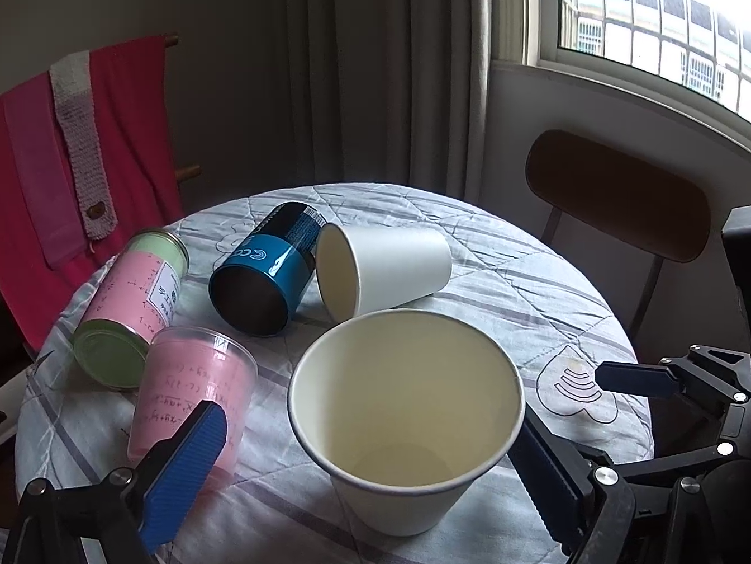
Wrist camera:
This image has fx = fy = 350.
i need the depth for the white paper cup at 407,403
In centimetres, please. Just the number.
14.2
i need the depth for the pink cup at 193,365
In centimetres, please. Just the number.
15.2
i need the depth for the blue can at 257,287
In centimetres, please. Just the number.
22.3
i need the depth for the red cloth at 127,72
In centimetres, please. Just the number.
64.1
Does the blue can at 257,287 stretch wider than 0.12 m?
No
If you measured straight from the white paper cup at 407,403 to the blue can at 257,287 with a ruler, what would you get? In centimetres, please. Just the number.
13.2
